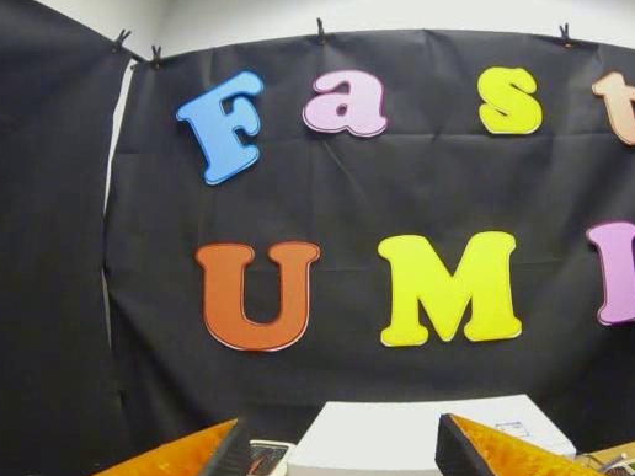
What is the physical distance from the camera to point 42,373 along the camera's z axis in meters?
0.74

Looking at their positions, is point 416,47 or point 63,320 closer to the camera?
point 63,320

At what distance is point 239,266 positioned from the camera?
3.215 ft

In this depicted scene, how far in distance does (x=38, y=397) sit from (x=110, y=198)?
662mm

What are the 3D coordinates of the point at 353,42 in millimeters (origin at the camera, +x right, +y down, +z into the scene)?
(99, -679, 1059)

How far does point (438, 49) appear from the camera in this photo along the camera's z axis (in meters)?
1.01

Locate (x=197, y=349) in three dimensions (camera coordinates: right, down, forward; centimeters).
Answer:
(-31.7, 32.8, 95.4)

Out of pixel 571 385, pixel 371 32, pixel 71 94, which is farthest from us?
pixel 371 32

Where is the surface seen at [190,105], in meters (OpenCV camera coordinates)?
(-0.394, -0.459, 1.094)

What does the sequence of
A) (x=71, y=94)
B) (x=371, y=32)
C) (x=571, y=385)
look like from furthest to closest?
1. (x=371, y=32)
2. (x=71, y=94)
3. (x=571, y=385)

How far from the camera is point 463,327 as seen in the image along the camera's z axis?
85.6 cm

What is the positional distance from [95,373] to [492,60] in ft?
4.95

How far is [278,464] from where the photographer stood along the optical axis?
564 millimetres

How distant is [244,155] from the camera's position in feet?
3.43

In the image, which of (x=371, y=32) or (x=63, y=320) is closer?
(x=63, y=320)

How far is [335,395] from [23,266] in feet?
2.76

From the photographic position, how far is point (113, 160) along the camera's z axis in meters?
1.06

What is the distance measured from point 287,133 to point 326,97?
158 mm

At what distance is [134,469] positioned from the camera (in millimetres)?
93

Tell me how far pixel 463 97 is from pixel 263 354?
936 mm

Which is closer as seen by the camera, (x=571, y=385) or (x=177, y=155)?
(x=571, y=385)

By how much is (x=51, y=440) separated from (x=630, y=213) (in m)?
1.66

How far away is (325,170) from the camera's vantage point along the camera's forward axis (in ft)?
3.26
